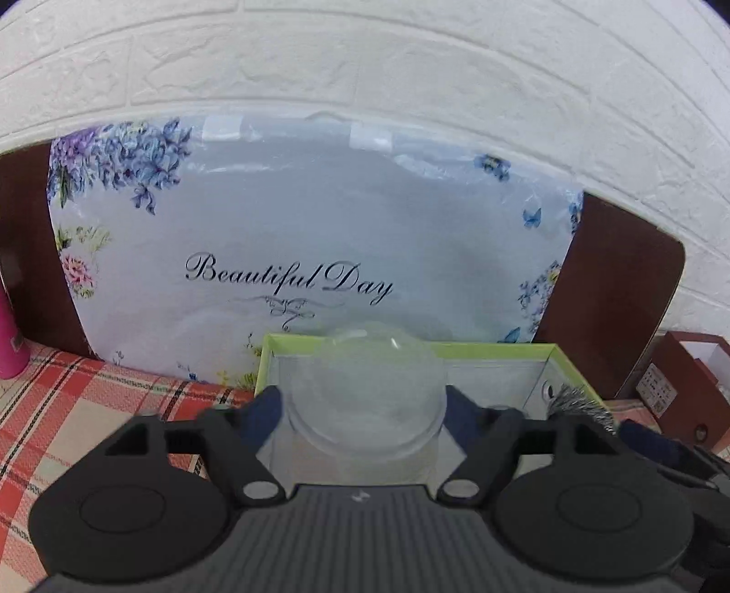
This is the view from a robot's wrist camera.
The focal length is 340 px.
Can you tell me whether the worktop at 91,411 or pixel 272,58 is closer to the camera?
pixel 272,58
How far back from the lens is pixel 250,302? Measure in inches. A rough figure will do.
around 11 in
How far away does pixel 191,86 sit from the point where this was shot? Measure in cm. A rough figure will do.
around 20 cm
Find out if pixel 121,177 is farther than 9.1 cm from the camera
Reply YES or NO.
YES
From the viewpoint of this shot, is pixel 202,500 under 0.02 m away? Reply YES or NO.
NO
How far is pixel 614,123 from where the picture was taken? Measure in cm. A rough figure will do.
around 21 cm
